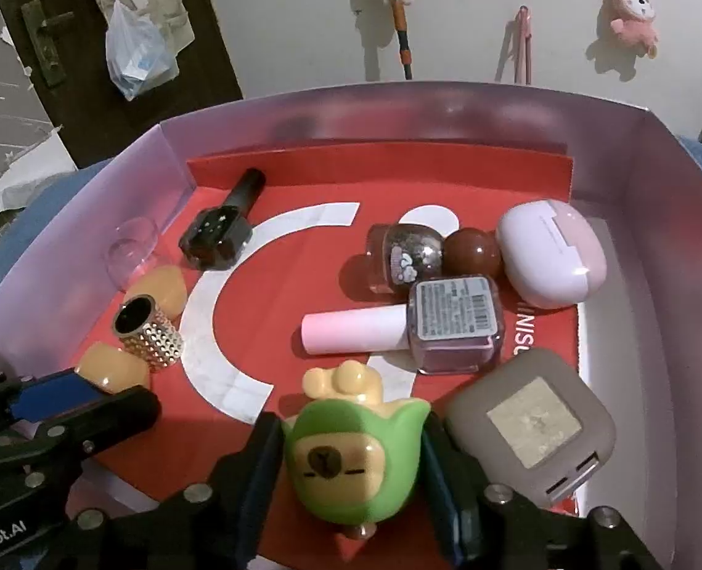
The surface at (x=413, y=381) and the surface at (x=599, y=192) are 161 millimetres apart.
From the viewpoint of this photo, the surface at (x=285, y=251) is 206 millimetres away.
The distance between the lens and the surface at (x=593, y=401) is 97 millimetres.
The distance from the camera to the surface at (x=525, y=37) comes out to 906 millimetres.
The distance from the camera to the surface at (x=599, y=192) is 184 millimetres.
The surface at (x=413, y=381) appears at a camera distance of 139 millimetres.
Of the surface at (x=196, y=173) and the surface at (x=186, y=508), the one in front from the camera's view is the surface at (x=186, y=508).
Taking depth into account, the surface at (x=186, y=508) and the surface at (x=196, y=173) are 248 millimetres apart.
